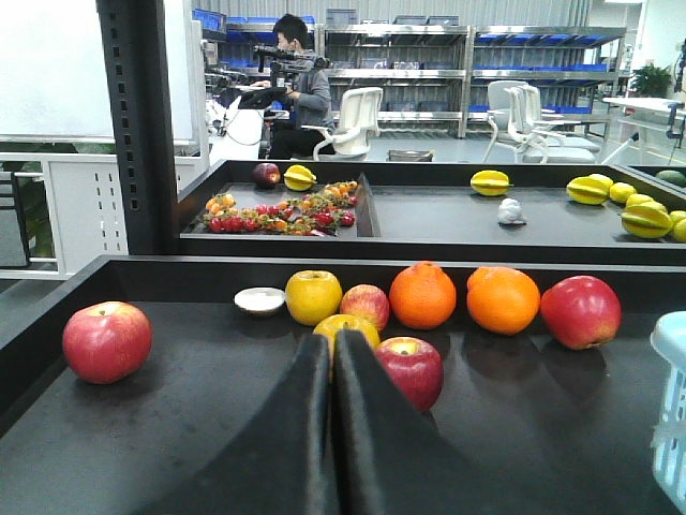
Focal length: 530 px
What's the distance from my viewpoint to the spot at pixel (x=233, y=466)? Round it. roughly 7 centimeters
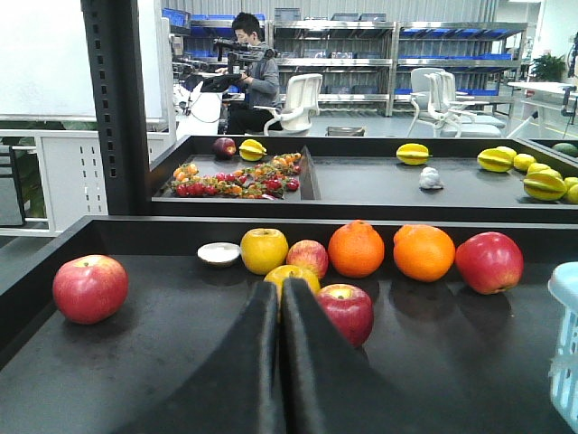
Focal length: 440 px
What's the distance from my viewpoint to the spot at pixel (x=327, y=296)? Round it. roughly 58 centimeters
